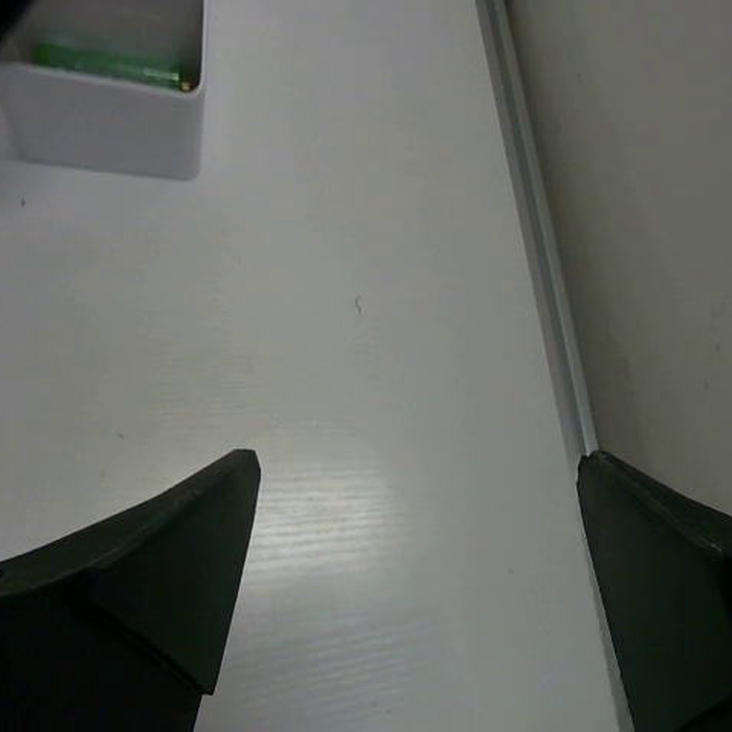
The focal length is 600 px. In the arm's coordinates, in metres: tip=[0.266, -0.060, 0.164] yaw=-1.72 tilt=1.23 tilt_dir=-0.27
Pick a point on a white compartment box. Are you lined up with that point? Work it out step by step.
White compartment box: pixel (72, 118)
Spot straight below the gripper: (303, 531)
Error right in the image ~ -0.131 m
Error up in the image ~ 0.187 m
Image right, in the arm's axes = (cos(yaw), sin(yaw)) = (cos(-1.72), sin(-1.72)) = (-0.149, -0.989)
Image up, in the arm's axes = (-sin(yaw), cos(yaw)) = (0.989, -0.149)
Move = error right * image right + error up * image up = -0.131 * (-0.149, -0.989) + 0.187 * (0.989, -0.149) = (0.204, 0.102) m
Target = tip + move = (0.266, -0.060) + (0.204, 0.102) = (0.470, 0.042) m
Length of the move = sqrt(0.204**2 + 0.102**2) = 0.228 m
Lined up (within 0.02 m)? 0.228 >= 0.02, so no
